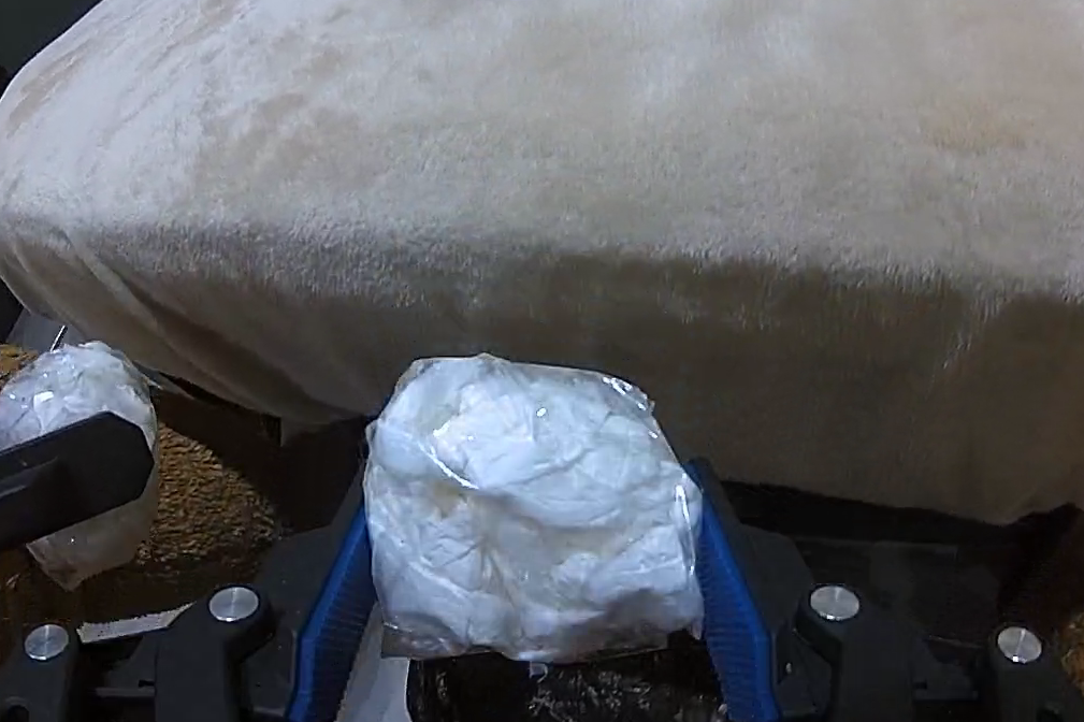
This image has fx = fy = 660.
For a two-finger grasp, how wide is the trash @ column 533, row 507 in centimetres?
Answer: The trash @ column 533, row 507: about 5.0 centimetres.
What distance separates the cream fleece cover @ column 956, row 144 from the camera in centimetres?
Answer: Its depth is about 12.9 centimetres.
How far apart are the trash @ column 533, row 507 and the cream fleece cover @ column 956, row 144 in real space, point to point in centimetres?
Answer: Just about 12.8 centimetres.
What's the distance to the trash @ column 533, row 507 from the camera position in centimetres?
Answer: The depth is 8.8 centimetres.
